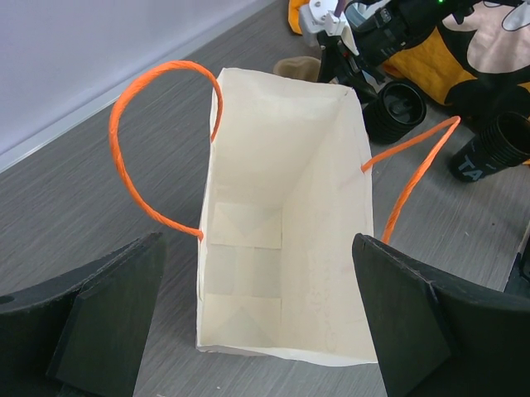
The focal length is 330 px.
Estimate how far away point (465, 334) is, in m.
0.07
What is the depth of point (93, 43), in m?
0.48
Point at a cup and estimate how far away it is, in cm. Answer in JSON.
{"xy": [498, 149], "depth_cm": 53.0}
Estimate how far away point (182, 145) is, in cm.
52.9
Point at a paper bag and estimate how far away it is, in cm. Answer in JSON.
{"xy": [287, 198], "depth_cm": 47.7}
